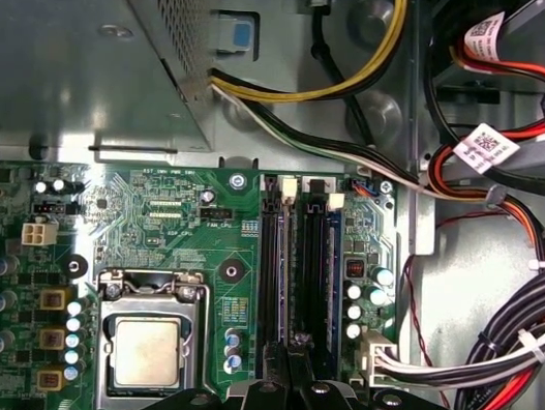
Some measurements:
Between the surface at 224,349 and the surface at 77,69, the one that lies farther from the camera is the surface at 224,349.
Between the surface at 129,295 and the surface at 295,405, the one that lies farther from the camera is the surface at 129,295.
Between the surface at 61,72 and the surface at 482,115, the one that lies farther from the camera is the surface at 482,115.
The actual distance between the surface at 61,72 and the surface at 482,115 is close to 199 mm.
